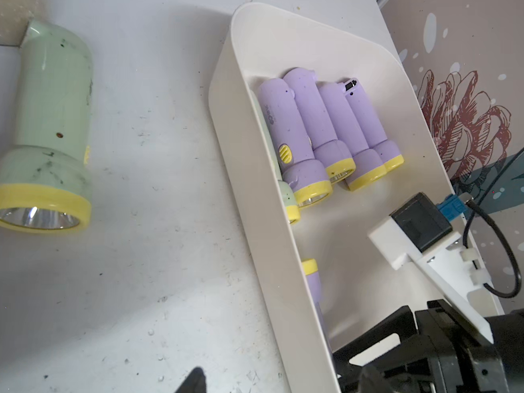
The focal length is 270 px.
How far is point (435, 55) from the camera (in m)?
0.552
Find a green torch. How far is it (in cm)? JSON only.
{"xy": [37, 192], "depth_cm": 13.4}
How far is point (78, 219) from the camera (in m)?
0.154
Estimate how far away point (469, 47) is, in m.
0.505
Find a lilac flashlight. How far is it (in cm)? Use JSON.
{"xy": [332, 153], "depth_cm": 27.2}
